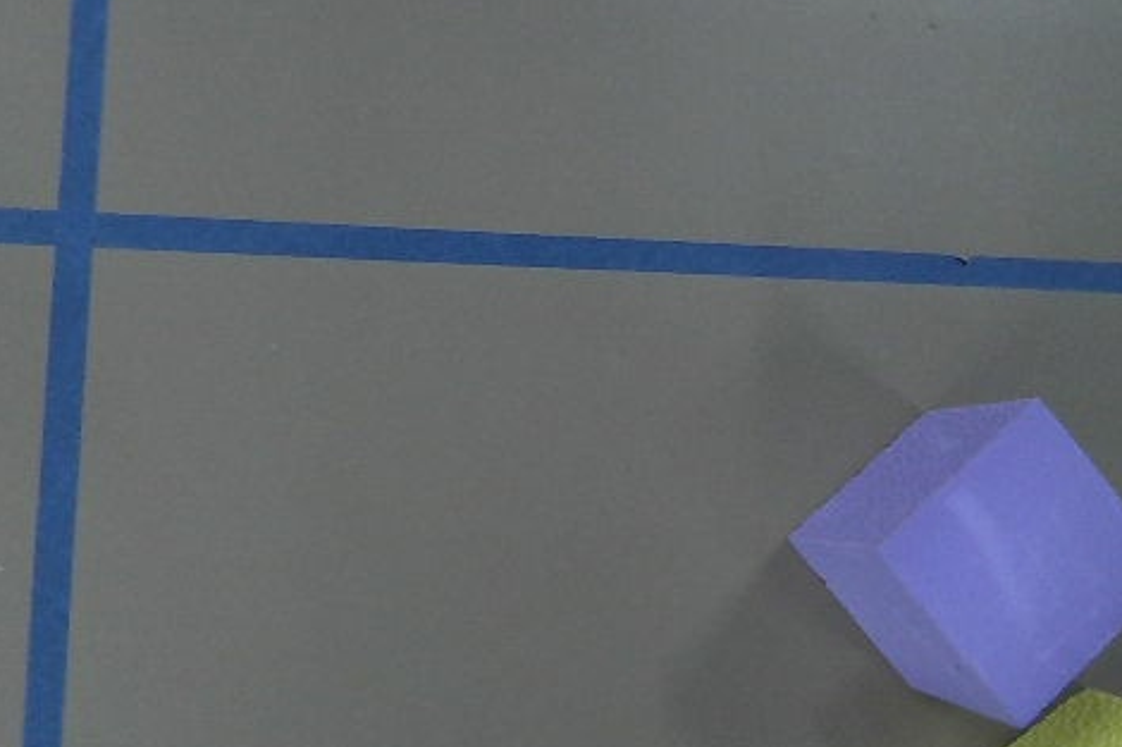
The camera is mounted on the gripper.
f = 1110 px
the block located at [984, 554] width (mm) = 79
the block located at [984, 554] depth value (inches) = 11.0
